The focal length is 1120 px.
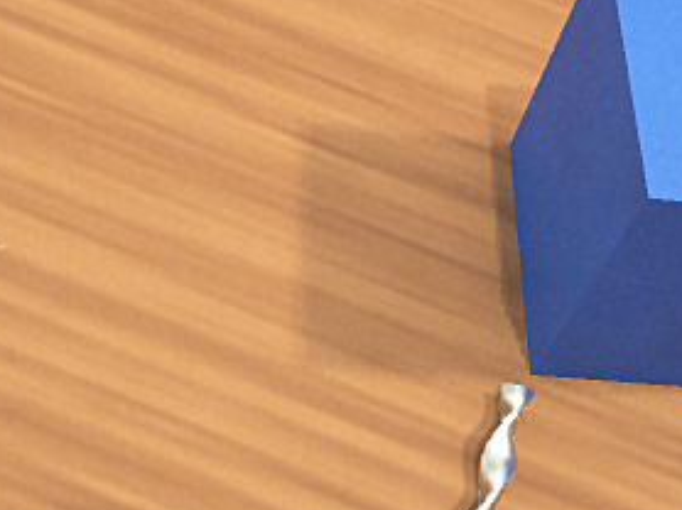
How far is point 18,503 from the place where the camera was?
147 millimetres

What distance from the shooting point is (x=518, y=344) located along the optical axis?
0.175 metres

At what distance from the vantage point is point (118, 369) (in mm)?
161

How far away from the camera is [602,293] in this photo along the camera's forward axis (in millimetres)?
152

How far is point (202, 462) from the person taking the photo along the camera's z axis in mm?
155

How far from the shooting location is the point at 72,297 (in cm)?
16.6

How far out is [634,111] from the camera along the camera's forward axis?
0.469 ft

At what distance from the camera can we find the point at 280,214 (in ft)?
0.594
